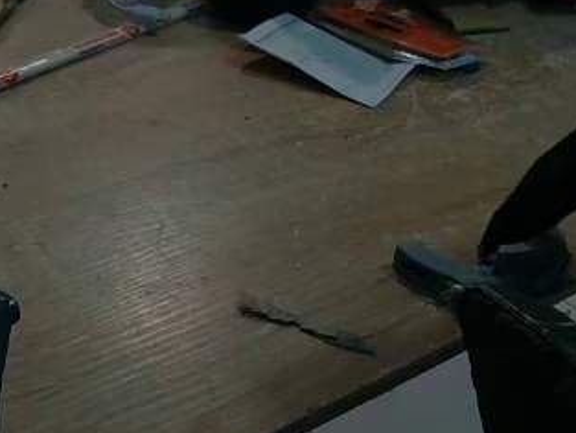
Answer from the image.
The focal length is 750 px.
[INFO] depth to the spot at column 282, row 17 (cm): 43.1
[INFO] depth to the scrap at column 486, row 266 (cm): 28.0
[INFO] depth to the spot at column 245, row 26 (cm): 44.6
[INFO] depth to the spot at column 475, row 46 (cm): 44.7
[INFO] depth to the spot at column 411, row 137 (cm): 35.3
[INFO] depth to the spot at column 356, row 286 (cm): 26.2
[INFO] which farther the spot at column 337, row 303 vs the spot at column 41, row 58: spot at column 41, row 58
